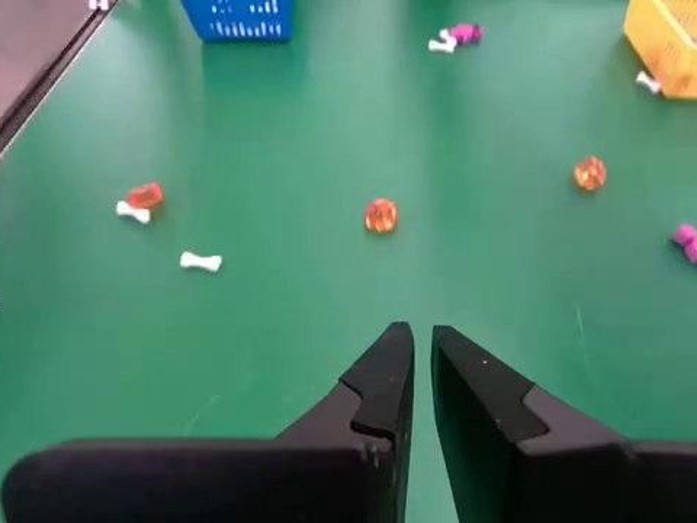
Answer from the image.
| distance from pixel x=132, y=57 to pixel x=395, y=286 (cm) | 36 |
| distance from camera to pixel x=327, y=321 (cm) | 28 |
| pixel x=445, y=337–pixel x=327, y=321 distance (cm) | 19 |
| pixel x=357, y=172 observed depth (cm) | 37 |
